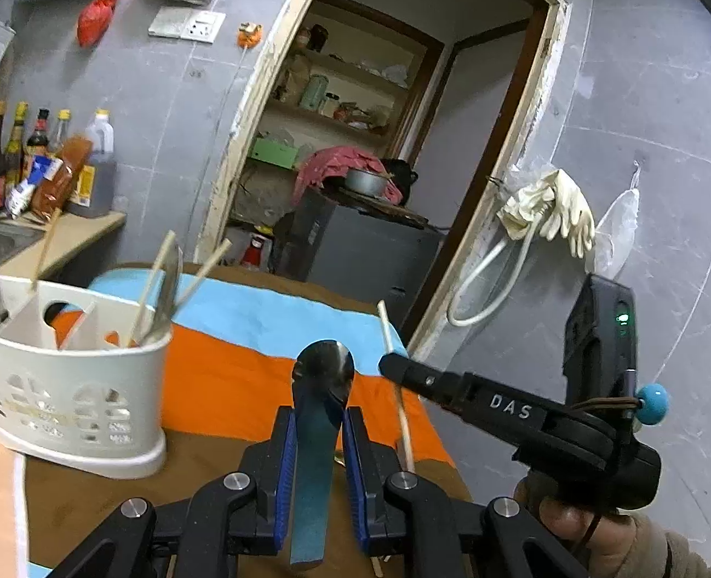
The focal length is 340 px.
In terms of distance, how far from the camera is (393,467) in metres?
0.083

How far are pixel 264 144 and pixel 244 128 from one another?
1154mm

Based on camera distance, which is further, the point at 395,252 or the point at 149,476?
the point at 395,252

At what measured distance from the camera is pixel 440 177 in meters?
1.579

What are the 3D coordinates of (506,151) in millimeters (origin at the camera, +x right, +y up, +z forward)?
(465, 426, 896)

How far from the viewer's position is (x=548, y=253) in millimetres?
836

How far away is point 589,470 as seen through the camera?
4.16 inches

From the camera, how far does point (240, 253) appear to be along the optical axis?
79.67 inches

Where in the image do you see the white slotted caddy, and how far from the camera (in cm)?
(61, 388), 13.6 cm

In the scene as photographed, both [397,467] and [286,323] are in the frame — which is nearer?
[397,467]

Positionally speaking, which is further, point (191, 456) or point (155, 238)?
point (155, 238)

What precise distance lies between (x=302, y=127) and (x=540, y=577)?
219.4 centimetres

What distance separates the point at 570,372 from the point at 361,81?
2.209m

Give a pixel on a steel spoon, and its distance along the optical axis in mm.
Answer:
(324,365), 119 mm

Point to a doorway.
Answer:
(368, 168)

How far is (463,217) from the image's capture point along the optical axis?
103.0 cm

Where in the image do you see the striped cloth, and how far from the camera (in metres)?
[225, 382], 0.337 metres

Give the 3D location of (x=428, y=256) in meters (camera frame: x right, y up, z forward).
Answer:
(0.311, 0.143, 1.412)

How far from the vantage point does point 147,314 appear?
198 millimetres

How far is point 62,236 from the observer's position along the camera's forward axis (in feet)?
1.514

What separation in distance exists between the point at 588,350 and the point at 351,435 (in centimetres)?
14.1
